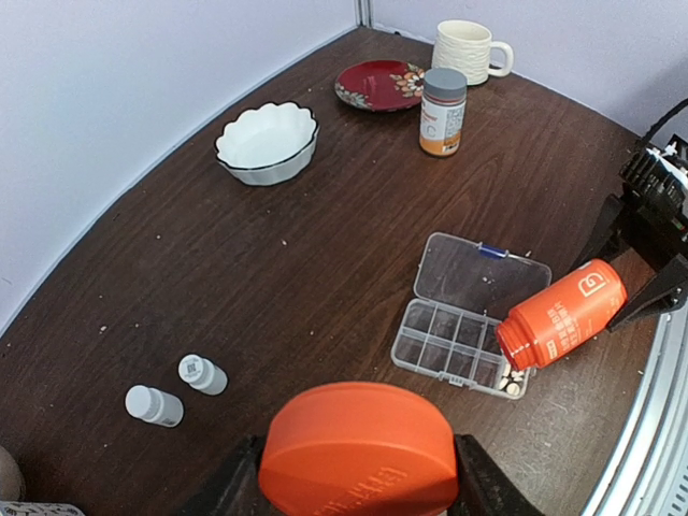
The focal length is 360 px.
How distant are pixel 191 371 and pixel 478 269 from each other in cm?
28.0

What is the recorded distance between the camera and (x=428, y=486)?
73mm

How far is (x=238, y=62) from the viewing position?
0.54 m

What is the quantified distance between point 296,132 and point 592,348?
45.0 cm

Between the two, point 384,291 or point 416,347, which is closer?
point 416,347

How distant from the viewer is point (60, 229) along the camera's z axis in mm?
426

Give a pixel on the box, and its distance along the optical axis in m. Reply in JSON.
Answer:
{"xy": [481, 275], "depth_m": 0.334}

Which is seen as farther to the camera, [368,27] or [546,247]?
[368,27]

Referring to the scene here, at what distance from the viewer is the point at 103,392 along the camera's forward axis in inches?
12.83

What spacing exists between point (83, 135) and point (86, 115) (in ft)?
0.10

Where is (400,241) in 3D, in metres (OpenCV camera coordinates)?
(0.050, -0.030, 0.391)

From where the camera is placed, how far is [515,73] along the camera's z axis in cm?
60.1

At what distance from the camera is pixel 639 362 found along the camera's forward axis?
294mm

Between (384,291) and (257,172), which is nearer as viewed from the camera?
(384,291)

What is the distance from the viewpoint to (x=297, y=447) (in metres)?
0.07

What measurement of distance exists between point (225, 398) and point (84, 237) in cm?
35.6

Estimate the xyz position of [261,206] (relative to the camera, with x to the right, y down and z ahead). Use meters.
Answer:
(-0.114, -0.077, 0.433)

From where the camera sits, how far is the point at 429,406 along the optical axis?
8.3 centimetres
